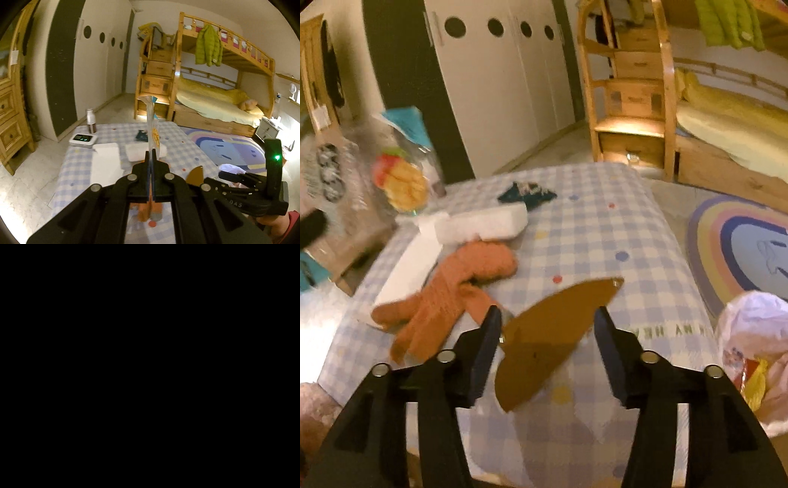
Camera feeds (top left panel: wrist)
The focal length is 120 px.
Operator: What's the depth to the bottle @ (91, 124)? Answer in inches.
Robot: Roughly 14.8 inches from the viewpoint.
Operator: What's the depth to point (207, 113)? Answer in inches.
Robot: Roughly 52.1 inches from the viewpoint.
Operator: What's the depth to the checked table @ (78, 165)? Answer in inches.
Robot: Roughly 10.1 inches from the viewpoint.
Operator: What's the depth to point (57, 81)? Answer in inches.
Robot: Roughly 28.3 inches from the viewpoint.
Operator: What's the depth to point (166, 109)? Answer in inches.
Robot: Roughly 60.5 inches from the viewpoint.
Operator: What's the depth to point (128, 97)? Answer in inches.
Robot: Roughly 94.0 inches from the viewpoint.
